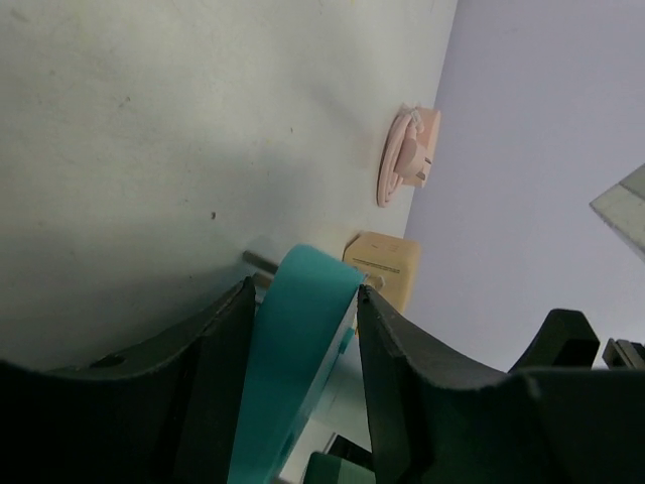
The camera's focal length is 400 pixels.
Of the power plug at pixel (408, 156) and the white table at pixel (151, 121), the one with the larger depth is the power plug.
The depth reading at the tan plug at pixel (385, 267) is 31 centimetres.
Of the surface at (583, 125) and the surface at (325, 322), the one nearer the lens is the surface at (325, 322).
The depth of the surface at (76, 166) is 8 centimetres.
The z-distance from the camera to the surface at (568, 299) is 70 centimetres.
